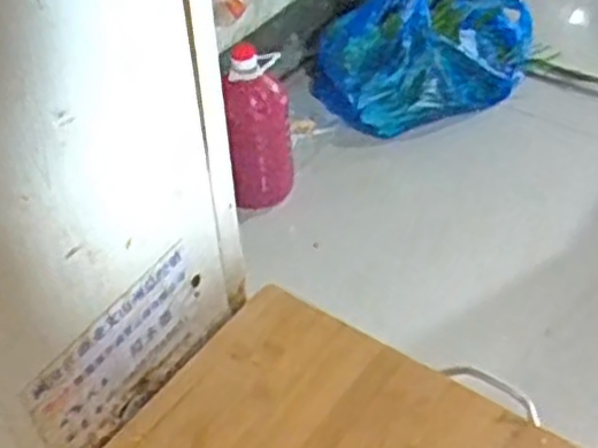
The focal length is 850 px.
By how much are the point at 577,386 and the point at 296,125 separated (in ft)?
2.627

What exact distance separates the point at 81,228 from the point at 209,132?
0.119m

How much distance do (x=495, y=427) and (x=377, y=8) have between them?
1.585 metres

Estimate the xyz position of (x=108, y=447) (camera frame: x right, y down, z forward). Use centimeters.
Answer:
(-13.4, 15.7, 59.4)

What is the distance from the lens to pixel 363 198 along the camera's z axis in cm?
180.5

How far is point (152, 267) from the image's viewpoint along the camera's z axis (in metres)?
0.561

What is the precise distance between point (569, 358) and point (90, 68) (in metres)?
1.369

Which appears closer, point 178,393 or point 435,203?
point 178,393

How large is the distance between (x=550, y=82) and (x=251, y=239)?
83.9cm

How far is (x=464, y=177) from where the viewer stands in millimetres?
1839

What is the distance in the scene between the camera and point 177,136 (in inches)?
20.93

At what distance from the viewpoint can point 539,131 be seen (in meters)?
1.897

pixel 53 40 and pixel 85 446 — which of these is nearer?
pixel 53 40

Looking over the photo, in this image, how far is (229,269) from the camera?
25.46 inches

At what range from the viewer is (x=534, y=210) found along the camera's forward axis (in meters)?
1.739

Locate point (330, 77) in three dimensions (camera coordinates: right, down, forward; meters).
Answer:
(0.074, -0.345, 2.013)

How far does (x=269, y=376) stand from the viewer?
62.6 cm

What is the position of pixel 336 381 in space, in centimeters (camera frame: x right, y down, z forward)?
(2.7, 11.3, 61.3)

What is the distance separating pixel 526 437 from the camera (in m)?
0.570

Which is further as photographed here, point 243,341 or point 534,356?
point 534,356

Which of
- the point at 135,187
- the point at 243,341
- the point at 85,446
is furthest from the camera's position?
the point at 243,341

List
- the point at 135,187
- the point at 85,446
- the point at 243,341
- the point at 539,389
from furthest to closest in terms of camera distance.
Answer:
the point at 539,389
the point at 243,341
the point at 85,446
the point at 135,187

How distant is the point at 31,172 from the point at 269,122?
4.113 feet
